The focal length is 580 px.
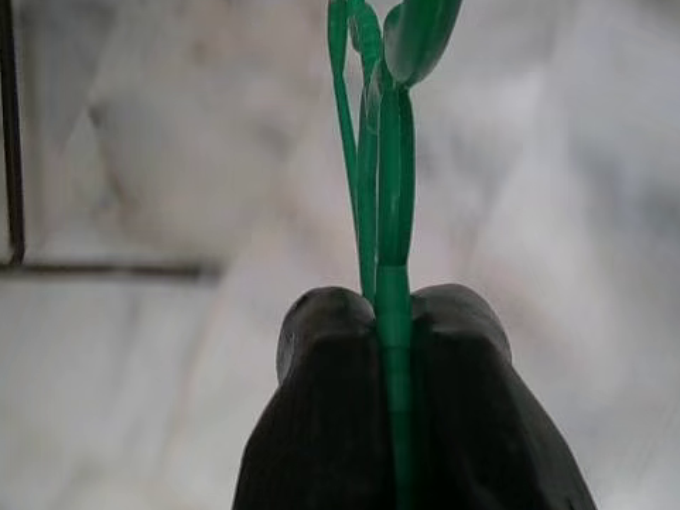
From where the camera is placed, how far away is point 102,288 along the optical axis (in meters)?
0.807

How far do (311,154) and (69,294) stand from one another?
15.66 inches

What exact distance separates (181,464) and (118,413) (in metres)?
0.115

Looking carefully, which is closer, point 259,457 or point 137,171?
point 259,457

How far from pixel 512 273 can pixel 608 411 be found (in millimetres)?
188

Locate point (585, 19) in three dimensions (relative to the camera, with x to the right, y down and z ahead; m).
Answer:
(0.314, -0.301, 0.728)

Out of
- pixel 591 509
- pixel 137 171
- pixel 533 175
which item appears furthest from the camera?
pixel 137 171

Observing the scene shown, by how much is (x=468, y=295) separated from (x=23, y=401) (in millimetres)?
874

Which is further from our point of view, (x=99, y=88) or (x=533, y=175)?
(x=99, y=88)

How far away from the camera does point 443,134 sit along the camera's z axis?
0.729 metres

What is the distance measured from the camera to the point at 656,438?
61.4 centimetres

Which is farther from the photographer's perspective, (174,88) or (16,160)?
(174,88)

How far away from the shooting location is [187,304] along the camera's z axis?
0.780 m

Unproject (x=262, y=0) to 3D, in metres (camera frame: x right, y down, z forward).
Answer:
(-0.111, -0.367, 0.834)

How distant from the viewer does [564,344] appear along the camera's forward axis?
2.131 feet

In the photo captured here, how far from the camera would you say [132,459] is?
761 mm

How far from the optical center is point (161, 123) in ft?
2.726

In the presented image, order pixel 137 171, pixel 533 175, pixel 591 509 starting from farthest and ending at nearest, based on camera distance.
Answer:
pixel 137 171 > pixel 533 175 > pixel 591 509

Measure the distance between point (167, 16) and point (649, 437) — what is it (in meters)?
0.850

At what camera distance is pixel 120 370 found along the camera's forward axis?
78.3 cm

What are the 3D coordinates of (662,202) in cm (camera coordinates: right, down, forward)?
(37.8, -6.1, 66.0)

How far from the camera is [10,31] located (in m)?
0.746

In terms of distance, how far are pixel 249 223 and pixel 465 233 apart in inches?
11.47
